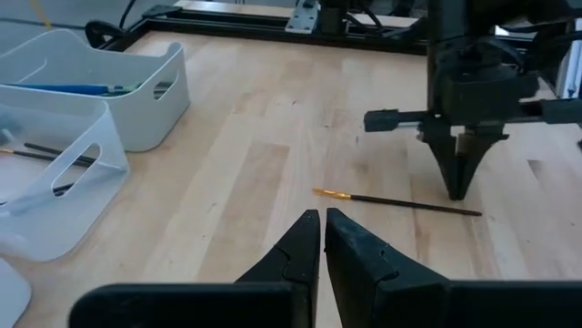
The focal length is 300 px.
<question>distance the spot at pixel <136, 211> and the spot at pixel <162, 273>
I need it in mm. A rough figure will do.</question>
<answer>78 mm.</answer>
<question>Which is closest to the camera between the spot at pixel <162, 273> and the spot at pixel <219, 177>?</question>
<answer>The spot at pixel <162, 273>.</answer>
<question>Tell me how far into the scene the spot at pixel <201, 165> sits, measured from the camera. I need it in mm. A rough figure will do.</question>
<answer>342 mm.</answer>
